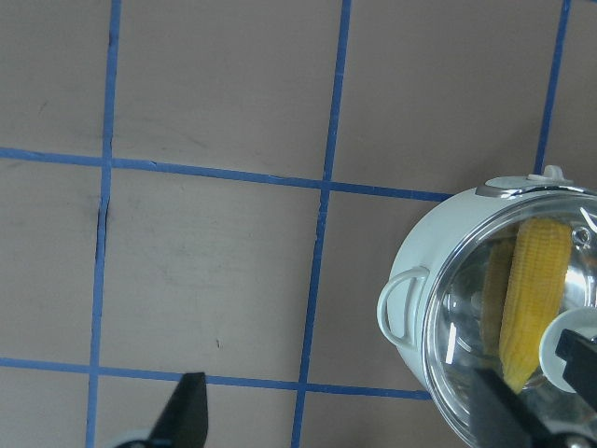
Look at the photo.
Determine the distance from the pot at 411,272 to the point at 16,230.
42.2 cm
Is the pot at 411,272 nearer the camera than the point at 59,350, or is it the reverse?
The pot at 411,272
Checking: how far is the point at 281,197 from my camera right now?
48.3 cm
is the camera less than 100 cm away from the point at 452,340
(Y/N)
Y
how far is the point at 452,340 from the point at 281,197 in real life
24.4 cm
